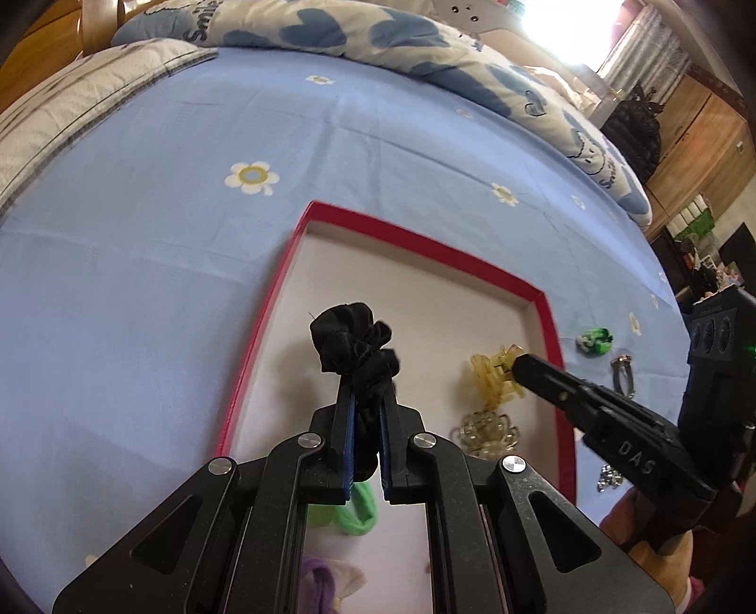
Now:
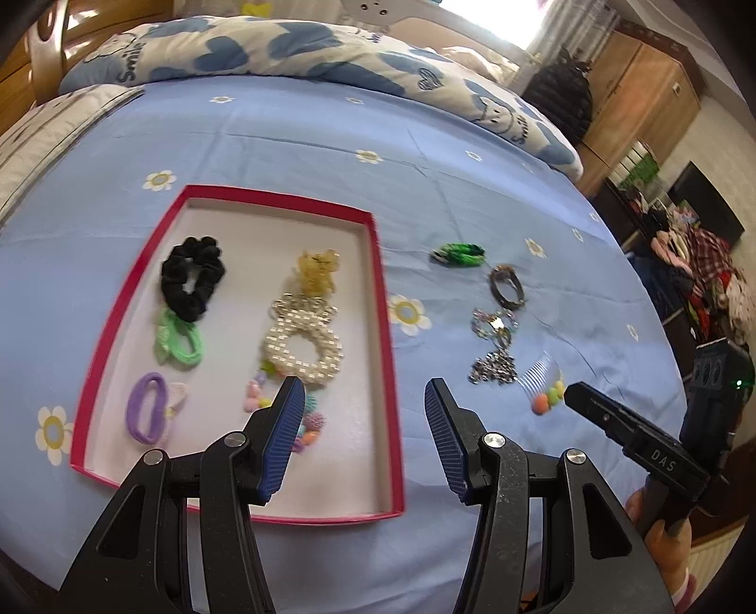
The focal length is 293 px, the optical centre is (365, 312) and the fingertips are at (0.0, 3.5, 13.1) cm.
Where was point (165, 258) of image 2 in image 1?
[284, 329]
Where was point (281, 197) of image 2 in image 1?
[435, 245]
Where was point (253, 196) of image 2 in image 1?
[398, 235]
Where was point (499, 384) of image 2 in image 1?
[613, 488]
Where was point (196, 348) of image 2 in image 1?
[368, 507]
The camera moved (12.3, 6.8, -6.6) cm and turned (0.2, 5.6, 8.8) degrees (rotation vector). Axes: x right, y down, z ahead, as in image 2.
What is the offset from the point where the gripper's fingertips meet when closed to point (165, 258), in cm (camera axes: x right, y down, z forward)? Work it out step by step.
Same point in image 1: (284, 329)
Lens distortion: too large to triangulate
Estimated depth ≈ 22.1 cm
Right of the camera ≈ -18.4 cm
Down from the camera ≈ -5.0 cm
Offset = (right, down, depth) − fingertips = (-18.4, -5.0, 22.1) − (0.0, 3.5, 13.1) = (-18.4, -8.5, 9.0) cm
Would the fingertips close on that exact spot? no
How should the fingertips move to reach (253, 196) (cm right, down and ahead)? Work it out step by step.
Same point in image 1: (398, 235)
Lens distortion: too large to triangulate
Estimated depth ≈ 27.6 cm
Right of the camera ≈ -11.8 cm
Down from the camera ≈ -12.2 cm
Offset = (right, down, depth) − fingertips = (-11.8, -12.2, 27.6) − (0.0, 3.5, 13.1) = (-11.8, -15.7, 14.5) cm
Would the fingertips close on that exact spot? no
